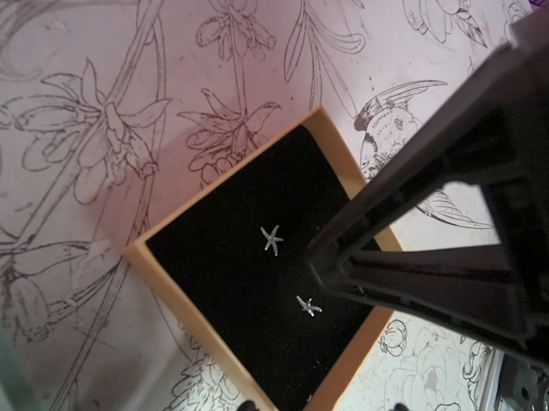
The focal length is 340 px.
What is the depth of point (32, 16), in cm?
11.4
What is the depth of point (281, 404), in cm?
13.3
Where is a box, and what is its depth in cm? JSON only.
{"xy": [289, 351], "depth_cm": 13.9}
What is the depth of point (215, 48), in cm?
15.2
